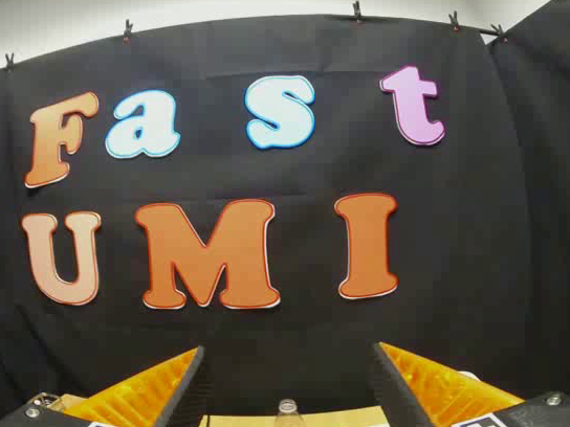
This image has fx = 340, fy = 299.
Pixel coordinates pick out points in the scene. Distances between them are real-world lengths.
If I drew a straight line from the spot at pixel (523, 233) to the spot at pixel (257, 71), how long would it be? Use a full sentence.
Measured in 3D, the distance from the spot at pixel (523, 233) to the spot at pixel (257, 71) is 983 mm.
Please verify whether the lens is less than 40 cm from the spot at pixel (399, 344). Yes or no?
No.
